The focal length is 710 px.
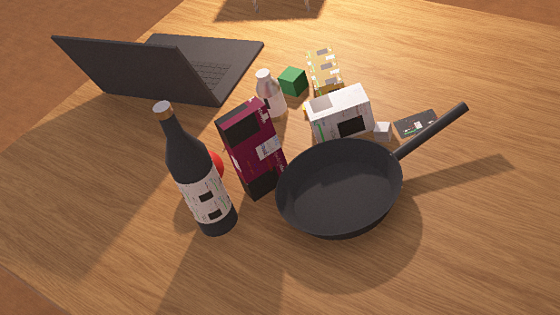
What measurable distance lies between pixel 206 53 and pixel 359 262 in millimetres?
779

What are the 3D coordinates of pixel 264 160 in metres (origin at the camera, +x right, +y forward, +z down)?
(-0.029, 1.353, 0.005)

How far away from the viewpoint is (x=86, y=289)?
4.448 ft

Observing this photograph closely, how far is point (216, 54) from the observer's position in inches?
69.59

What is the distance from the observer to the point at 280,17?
1.832 meters

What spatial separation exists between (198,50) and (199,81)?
0.917ft

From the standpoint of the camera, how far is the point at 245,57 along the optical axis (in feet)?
5.666

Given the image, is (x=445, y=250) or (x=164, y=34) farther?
(x=164, y=34)

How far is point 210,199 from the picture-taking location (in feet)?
4.243

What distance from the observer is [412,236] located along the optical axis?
4.064 ft

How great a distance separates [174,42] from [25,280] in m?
0.733

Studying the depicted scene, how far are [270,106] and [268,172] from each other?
197mm

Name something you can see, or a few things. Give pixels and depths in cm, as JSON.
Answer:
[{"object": "pan", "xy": [348, 182], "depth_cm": 136.1}, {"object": "box", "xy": [340, 113], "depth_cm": 140.3}, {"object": "bottle", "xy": [271, 95], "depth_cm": 149.6}, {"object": "card", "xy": [415, 123], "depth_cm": 143.1}]

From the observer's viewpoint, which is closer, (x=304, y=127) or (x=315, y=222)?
(x=315, y=222)

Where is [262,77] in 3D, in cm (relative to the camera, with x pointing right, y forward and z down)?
(-3.6, 147.4, -16.5)

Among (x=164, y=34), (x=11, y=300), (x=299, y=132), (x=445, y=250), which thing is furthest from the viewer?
(x=11, y=300)

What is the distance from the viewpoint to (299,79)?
1.573 meters

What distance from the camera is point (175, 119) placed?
1.198m
